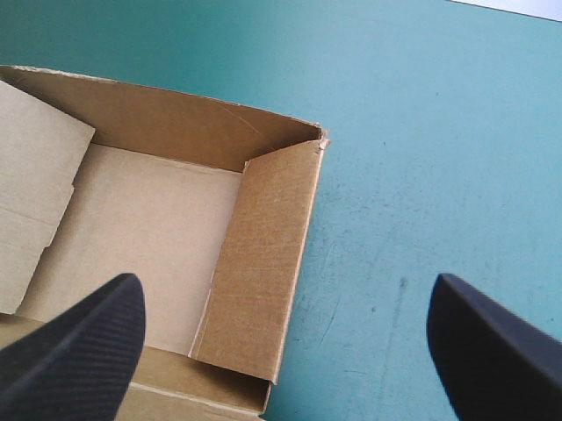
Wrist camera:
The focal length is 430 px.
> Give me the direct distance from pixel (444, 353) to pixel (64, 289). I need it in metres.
0.369 m
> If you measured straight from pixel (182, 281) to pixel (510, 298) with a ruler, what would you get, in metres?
0.298 m
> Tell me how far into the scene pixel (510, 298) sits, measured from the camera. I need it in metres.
0.395 m
